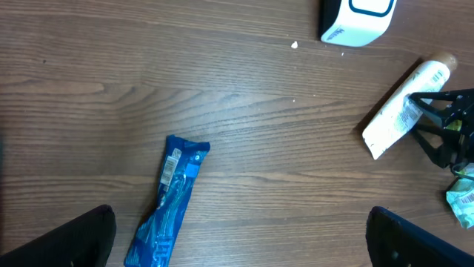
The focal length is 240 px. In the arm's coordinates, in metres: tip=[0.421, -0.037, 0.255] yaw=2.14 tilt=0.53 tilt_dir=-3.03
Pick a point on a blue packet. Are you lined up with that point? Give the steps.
Blue packet: pixel (150, 251)
Going straight down, the gripper lands at: (193, 161)
Offset right in the picture ≈ -0.053 m
Offset up in the picture ≈ -0.117 m
Picture right, in the arm's axes = (cos(yaw), sin(yaw)) = (cos(2.14), sin(2.14)) = (-0.539, 0.842)
Picture up, in the arm's axes = (-sin(yaw), cos(yaw)) = (-0.842, -0.539)
Move = offset right × picture right + offset up × picture up = -0.053 × (-0.539, 0.842) + (-0.117) × (-0.842, -0.539) = (0.127, 0.018) m
Target = tip + move = (0.421, -0.037) + (0.127, 0.018) = (0.548, -0.019) m
Distance to move = √(0.127² + 0.018²) = 0.128 m
Lined up (within 0.02 m)? 0.128 ≥ 0.02, so no
